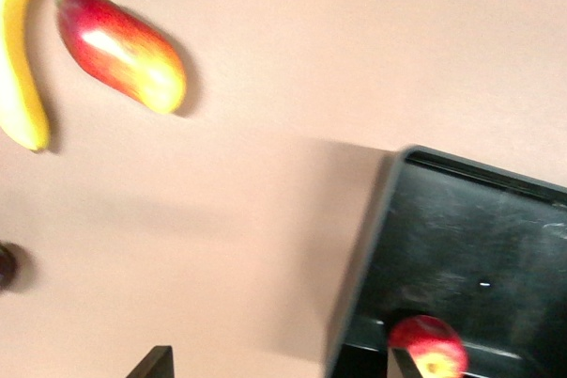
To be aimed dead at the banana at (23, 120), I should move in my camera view up.
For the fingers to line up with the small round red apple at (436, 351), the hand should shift 5.4 in right.
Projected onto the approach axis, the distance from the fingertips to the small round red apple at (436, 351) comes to 7.0 in.
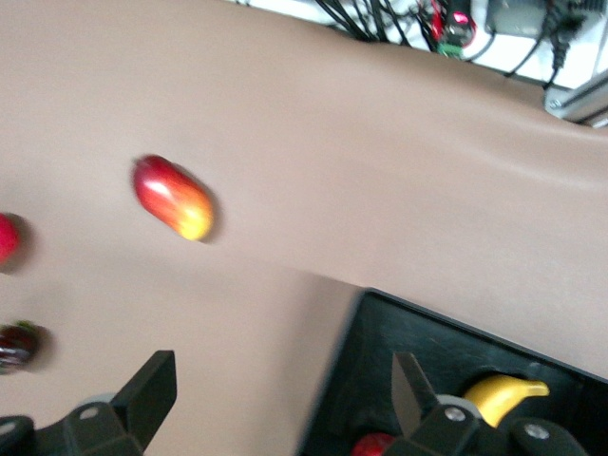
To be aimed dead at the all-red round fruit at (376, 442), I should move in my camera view down.
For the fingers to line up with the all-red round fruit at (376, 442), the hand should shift 3.6 in right.
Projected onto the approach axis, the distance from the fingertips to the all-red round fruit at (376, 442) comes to 9.5 in.
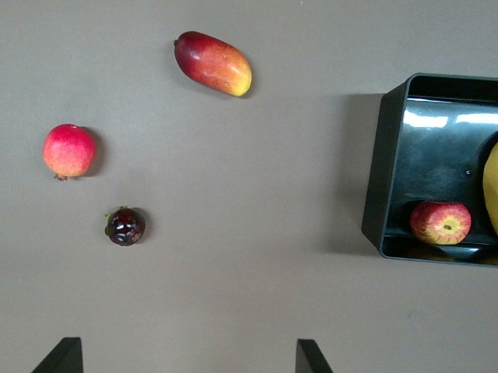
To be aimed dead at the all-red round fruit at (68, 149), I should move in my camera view up.
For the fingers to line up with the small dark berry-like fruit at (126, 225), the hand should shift 4.8 in left.
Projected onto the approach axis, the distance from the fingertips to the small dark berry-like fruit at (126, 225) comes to 15.8 in.
